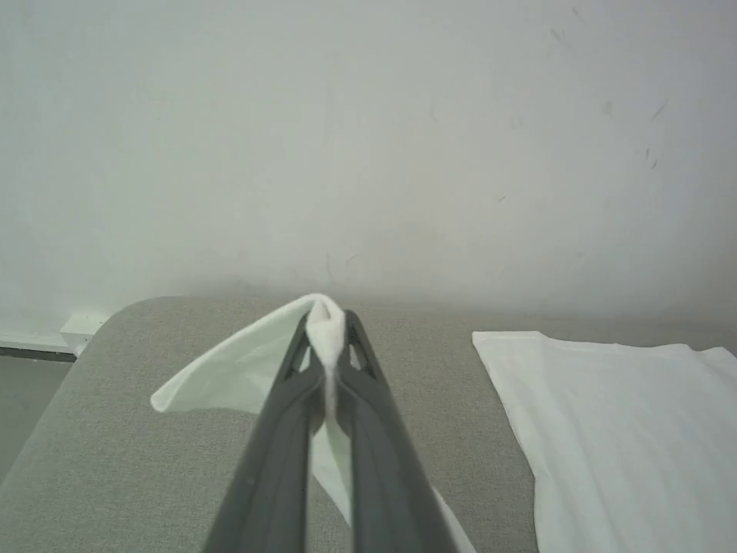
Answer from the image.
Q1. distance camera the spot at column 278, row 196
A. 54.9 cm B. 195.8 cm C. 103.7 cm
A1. A

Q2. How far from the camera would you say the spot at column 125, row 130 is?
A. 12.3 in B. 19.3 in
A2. B

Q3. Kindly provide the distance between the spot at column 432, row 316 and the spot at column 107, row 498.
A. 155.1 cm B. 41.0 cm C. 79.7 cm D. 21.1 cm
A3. B

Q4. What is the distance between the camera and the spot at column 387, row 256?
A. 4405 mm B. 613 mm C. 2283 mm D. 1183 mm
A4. B

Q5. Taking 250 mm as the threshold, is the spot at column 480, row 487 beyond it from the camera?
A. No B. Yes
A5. B

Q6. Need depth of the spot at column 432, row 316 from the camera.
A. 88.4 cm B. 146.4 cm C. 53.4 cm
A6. C

